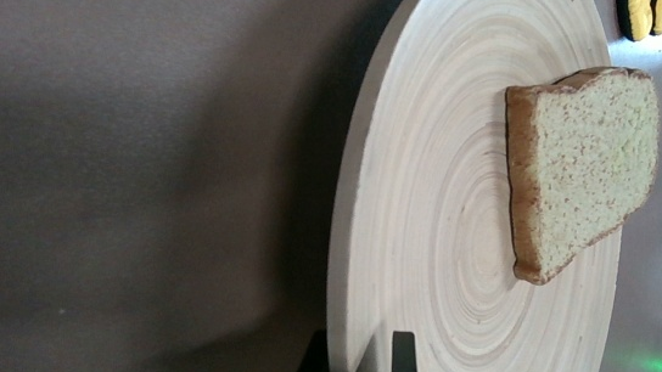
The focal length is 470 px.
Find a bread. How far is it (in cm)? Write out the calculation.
Pixel: (582, 131)
Edges: (581, 72), (586, 247)
Size in pixels = sqrt((586 - 581)^2 + (247 - 72)^2) = 175 px
Physical size ≈ 11.1 cm
Distance from the camera = focal length * physical size / size in pixels = 470 * 11.1 / 175 = 29.8 cm
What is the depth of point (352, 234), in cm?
12.6
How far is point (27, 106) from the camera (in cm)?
10.7
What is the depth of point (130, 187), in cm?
12.6
